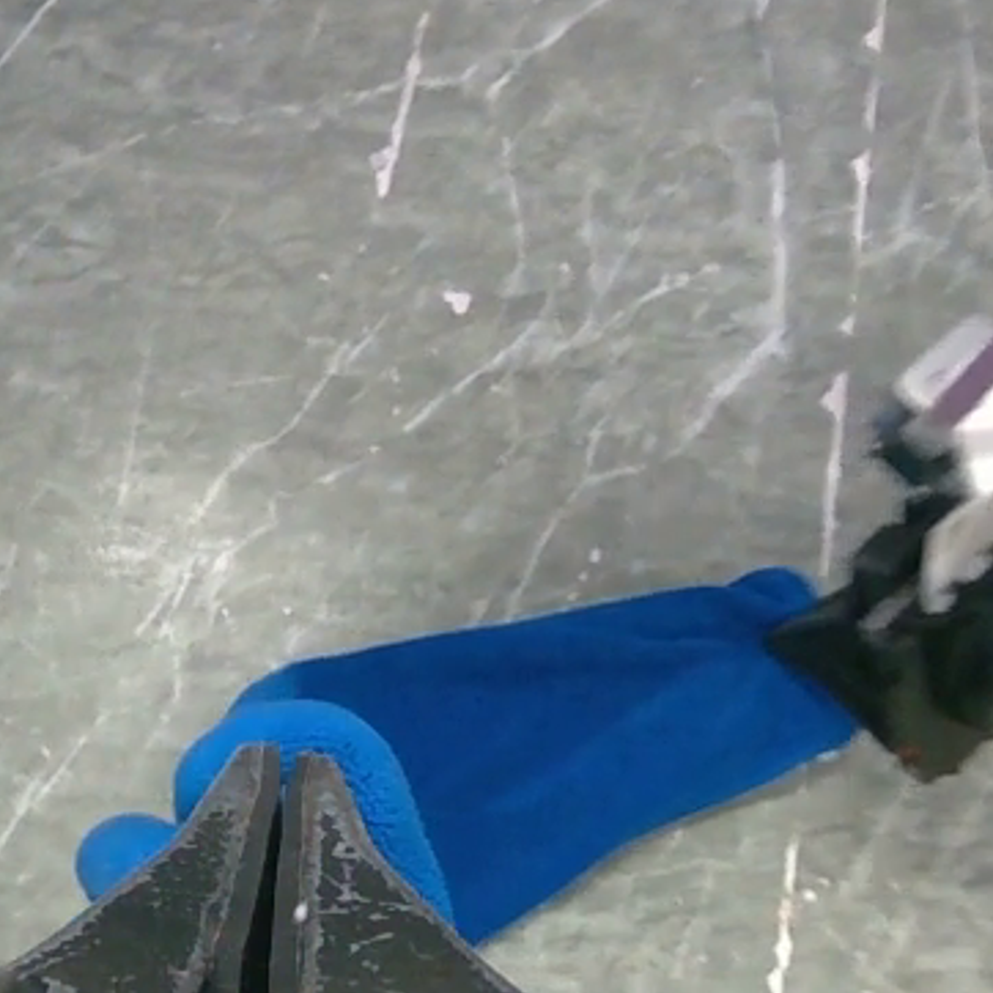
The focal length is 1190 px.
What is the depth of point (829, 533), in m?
0.522
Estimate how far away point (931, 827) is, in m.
0.494
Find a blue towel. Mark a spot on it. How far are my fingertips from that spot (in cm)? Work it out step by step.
Where the fingertips would meet: at (293, 778), depth ~ 14.9 cm
Blue towel: at (536, 739), depth ~ 49.0 cm
Ahead = object depth - fingertip depth = 49.0 - 14.9 = 34.1 cm
Right of the fingertips ~ 8.6 cm
Down from the fingertips ~ 2.4 cm
Distance = sqrt(ahead**2 + right**2 + down**2) = sqrt(34.1**2 + 8.6**2 + 2.4**2) = 35.2 cm
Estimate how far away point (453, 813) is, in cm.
48.2
